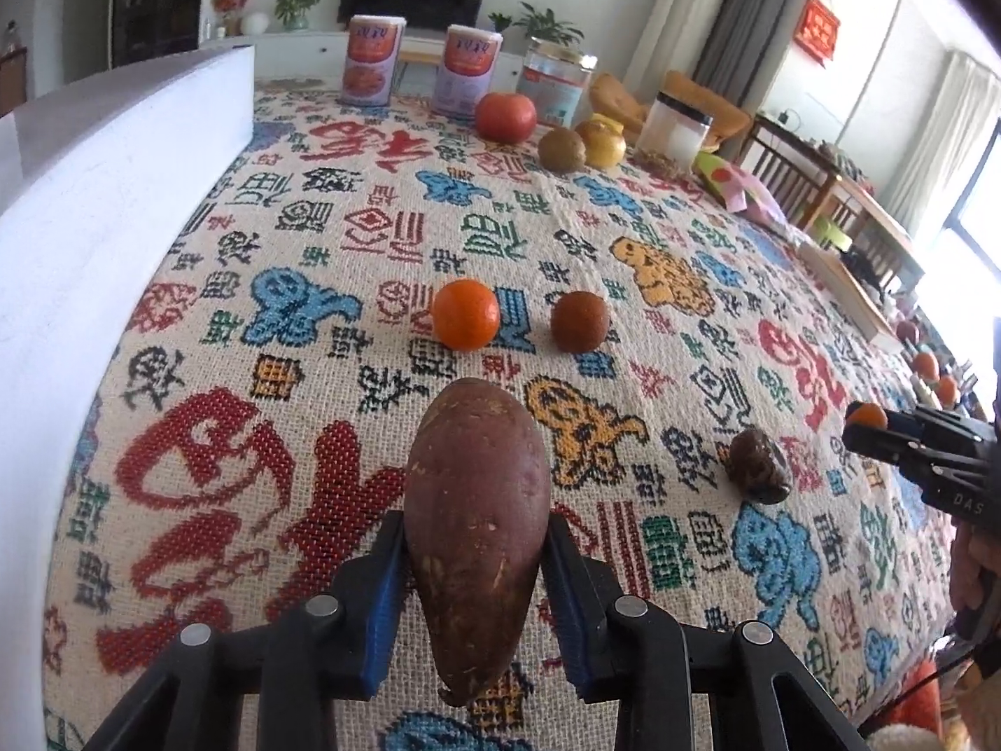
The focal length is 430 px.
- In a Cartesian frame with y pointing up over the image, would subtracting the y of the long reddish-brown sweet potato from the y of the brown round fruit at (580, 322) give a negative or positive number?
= positive
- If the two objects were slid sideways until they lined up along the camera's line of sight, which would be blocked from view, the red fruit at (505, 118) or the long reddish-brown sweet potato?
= the red fruit
